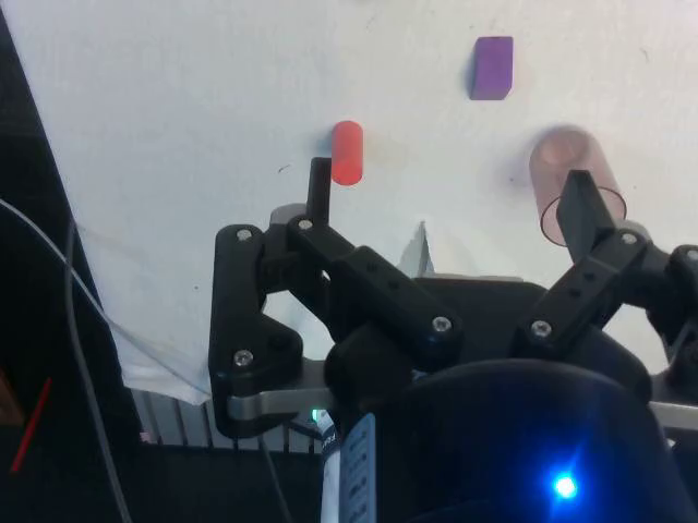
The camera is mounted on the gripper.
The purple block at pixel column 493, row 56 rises 2.9 cm from the tabletop.
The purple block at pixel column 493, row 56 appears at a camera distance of 54.1 cm.
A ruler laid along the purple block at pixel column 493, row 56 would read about 5.1 cm.
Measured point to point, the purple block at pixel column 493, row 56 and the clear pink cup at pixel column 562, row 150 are 11.4 cm apart.
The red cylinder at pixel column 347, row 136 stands 6.3 cm high.
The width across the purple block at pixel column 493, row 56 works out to 3.0 cm.
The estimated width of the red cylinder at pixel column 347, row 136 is 2.7 cm.
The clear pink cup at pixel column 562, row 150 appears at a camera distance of 59.6 cm.
